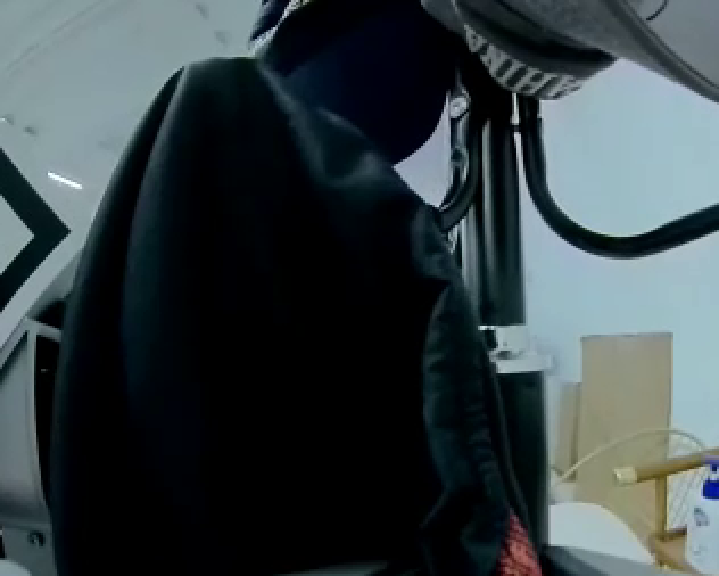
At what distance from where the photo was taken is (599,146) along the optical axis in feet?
3.82

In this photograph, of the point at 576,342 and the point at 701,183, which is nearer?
the point at 701,183

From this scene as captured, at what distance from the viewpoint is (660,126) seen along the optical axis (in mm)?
739

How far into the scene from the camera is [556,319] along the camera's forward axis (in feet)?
5.53

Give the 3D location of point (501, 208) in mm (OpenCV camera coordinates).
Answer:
(64, -40, 156)

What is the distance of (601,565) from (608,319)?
1.34m

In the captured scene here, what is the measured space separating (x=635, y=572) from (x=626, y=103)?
1.42 meters

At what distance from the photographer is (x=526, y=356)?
140 mm

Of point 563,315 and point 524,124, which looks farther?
point 563,315

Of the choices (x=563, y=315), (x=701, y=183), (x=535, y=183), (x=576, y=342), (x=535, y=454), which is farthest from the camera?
(x=563, y=315)

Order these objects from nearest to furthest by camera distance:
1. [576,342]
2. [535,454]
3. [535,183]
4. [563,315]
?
1. [535,454]
2. [535,183]
3. [576,342]
4. [563,315]

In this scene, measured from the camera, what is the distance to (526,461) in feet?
0.41

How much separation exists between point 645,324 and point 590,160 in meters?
0.81

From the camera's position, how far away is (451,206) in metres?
0.17

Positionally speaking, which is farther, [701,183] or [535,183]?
[701,183]

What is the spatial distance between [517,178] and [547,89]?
0.04m

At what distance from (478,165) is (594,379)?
52.84 inches

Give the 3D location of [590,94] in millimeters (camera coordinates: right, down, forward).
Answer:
(897, -911, 1233)

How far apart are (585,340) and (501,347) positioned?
1.42 metres

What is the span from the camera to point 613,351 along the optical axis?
995 mm

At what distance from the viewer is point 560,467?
1.30 meters

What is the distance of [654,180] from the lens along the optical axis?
2.565 feet

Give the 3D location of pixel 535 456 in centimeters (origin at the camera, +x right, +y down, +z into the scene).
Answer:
(7.6, 7.5, 12.6)
